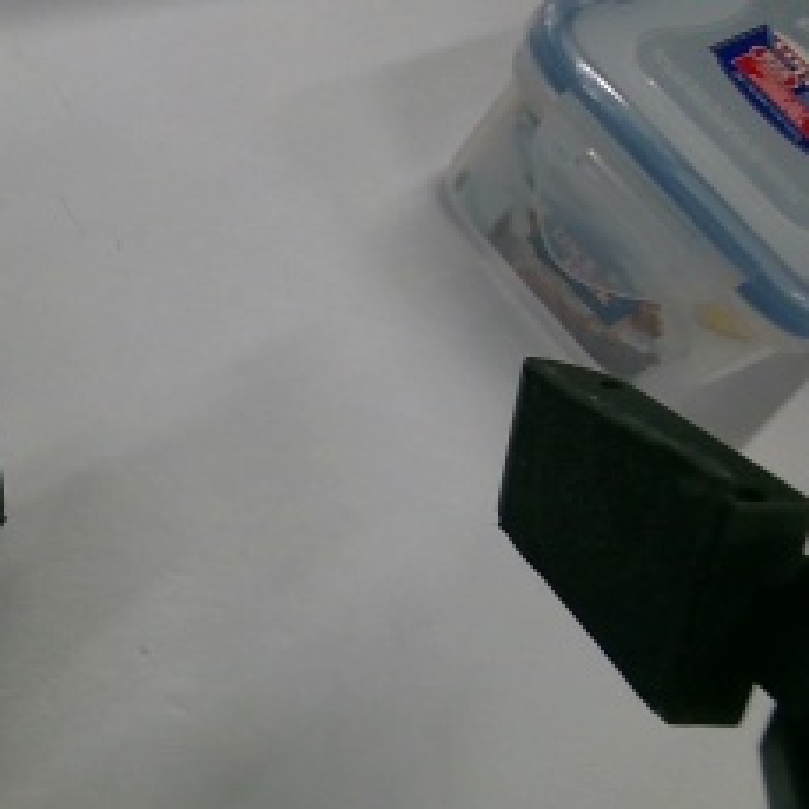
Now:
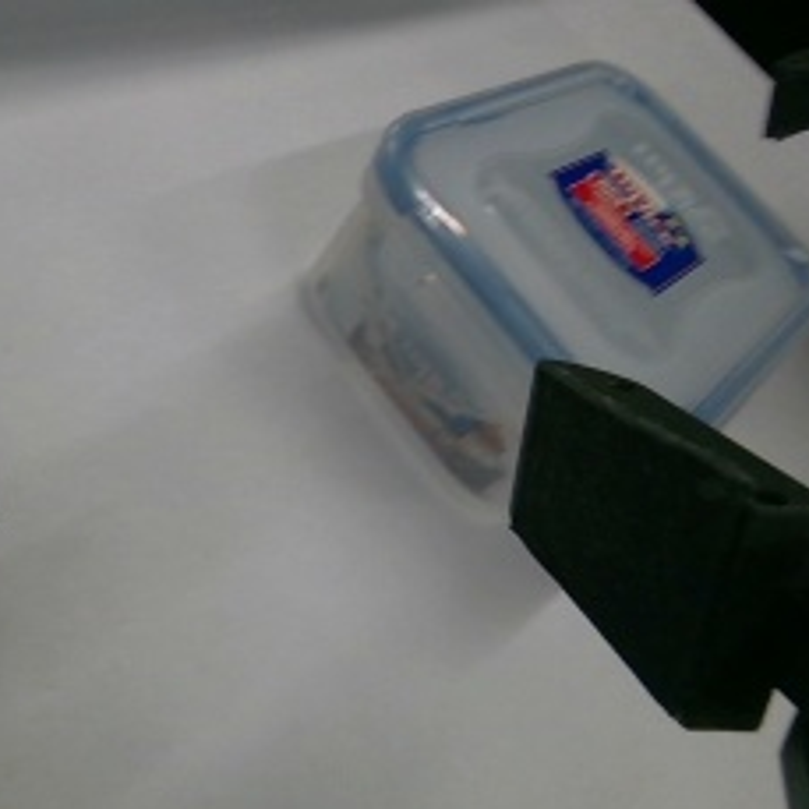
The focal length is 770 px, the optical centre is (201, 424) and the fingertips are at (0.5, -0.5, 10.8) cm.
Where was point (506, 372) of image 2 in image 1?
[674, 246]
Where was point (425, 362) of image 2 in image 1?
[578, 247]
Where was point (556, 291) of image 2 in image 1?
[725, 162]
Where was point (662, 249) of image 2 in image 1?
out of view
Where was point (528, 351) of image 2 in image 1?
[699, 222]
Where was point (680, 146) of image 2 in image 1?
out of view
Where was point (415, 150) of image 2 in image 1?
[573, 24]
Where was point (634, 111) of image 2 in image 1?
out of view
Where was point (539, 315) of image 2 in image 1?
[709, 184]
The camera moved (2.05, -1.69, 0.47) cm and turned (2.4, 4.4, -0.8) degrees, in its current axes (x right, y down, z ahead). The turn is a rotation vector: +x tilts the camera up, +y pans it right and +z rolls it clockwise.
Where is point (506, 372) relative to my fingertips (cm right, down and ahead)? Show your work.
Match in image 1: (674, 246)
Lens distortion: small
Corrected for the turn = (674, 246) rotated by (-2.4, -4.4, 0.8) degrees = (595, 292)
Disparity in x = 595 - 506 = 89 px
Pixels from centre = 595 - 201 = 394 px
Depth = (focal length * move right - pixels from centre * move ahead) / disparity = (770 * 2.05 - 394 * 0.47) / 89 = (1578.5 - 185.18) / 89 = 1393.32 / 89 = 15.7 cm
Right of the camera = (x - centre x) * depth / focal length = (506 - 201) * 15.7 / 770 = 6.2 cm
Down from the camera = (y - centre y) * depth / focal length = (372 - 424) * 15.7 / 770 = -1.1 cm
From the fingertips = (right, down, depth) - fingertips = (6.2, -1.1, 15.7) - (0.5, -0.5, 10.8) = (5.7, -0.6, 4.9) cm
Between the fingers? no
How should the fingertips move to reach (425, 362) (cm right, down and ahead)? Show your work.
Match in image 1: (578, 247)
Lens distortion: small
Corrected for the turn = (578, 247) rotated by (-2.4, -4.4, 0.8) degrees = (507, 291)
Disparity in x = 507 - 425 = 82 px
Pixels from centre = 507 - 201 = 306 px
Depth = (focal length * move right - pixels from centre * move ahead) / disparity = (770 * 2.05 - 306 * 0.47) / 82 = (1578.5 - 143.82) / 82 = 1434.68 / 82 = 17.5 cm
Right of the camera = (x - centre x) * depth / focal length = (425 - 201) * 17.5 / 770 = 5.1 cm
Down from the camera = (y - centre y) * depth / focal length = (362 - 424) * 17.5 / 770 = -1.4 cm
From the fingertips = (right, down, depth) - fingertips = (5.1, -1.4, 17.5) - (0.5, -0.5, 10.8) = (4.6, -0.9, 6.7) cm
Between the fingers? no
